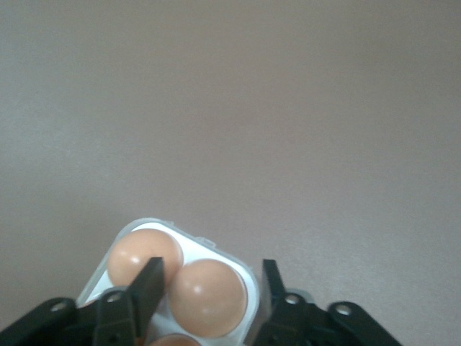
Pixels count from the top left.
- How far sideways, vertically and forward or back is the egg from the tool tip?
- left 2 mm, down 3 mm, back 18 mm
